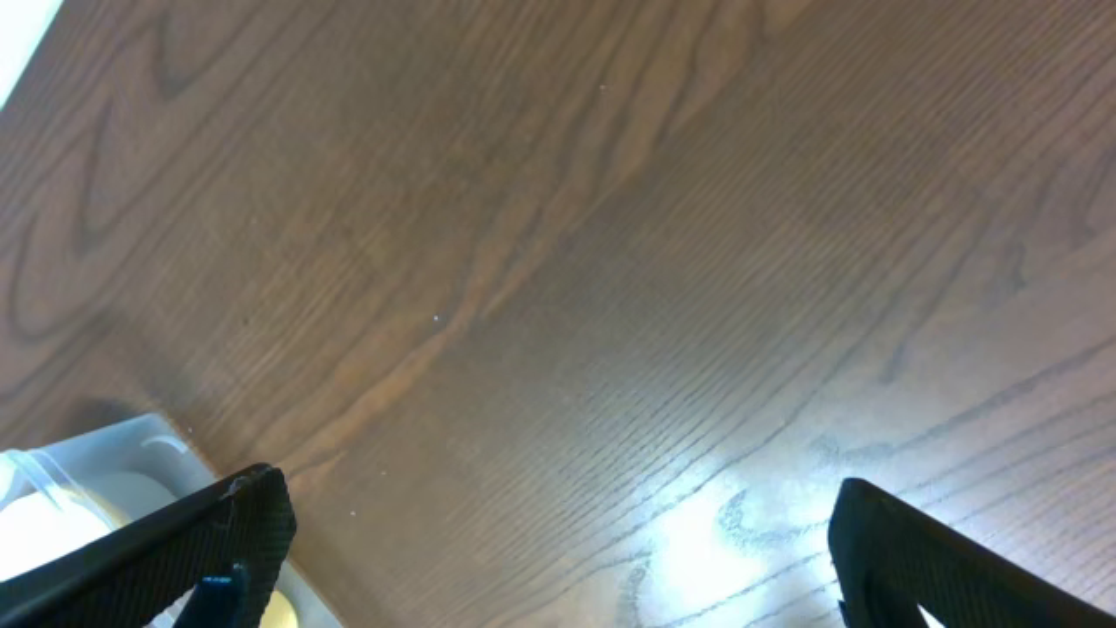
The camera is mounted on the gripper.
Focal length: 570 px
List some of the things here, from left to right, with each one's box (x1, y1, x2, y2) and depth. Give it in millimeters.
1. clear plastic container: [0, 415, 340, 628], 333 mm
2. white round object: [0, 492, 112, 581], 372 mm
3. white round object: [82, 471, 176, 525], 376 mm

